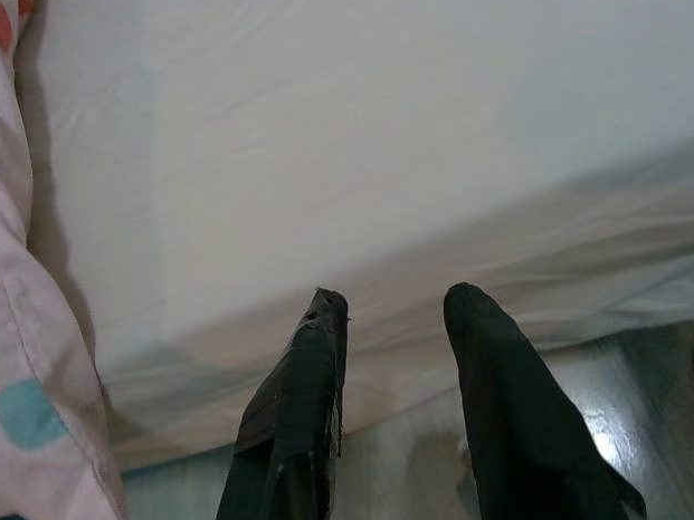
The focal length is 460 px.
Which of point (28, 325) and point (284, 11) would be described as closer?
point (28, 325)

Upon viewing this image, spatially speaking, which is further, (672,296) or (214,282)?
(672,296)

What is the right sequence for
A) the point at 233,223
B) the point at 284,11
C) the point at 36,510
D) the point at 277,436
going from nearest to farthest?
1. the point at 277,436
2. the point at 36,510
3. the point at 233,223
4. the point at 284,11

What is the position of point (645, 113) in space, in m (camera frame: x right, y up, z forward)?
(0.137, 0.067, 0.205)

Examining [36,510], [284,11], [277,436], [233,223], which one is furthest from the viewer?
[284,11]

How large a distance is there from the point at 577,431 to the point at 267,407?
0.045m

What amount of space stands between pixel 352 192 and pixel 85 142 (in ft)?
0.651

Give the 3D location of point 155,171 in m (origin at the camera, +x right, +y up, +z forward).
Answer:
(-0.118, 0.055, 0.279)

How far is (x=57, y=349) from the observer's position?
0.667ft

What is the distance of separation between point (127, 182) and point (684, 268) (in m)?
0.334

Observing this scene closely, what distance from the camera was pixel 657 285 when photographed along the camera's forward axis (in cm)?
26.6

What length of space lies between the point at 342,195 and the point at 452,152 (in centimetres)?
6.0

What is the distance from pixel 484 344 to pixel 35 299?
0.211m

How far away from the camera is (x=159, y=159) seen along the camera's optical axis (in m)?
0.281

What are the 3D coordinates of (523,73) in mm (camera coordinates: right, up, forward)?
(90, 96, 229)

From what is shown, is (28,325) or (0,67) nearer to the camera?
(28,325)

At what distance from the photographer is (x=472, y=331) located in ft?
0.282

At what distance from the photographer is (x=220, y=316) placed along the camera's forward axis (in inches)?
9.27

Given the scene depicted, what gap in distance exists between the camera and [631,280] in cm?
25.7

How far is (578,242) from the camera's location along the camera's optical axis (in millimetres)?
222

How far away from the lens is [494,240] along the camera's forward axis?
0.715 feet

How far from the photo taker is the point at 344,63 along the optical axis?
10.52 inches

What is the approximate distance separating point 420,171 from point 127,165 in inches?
7.34
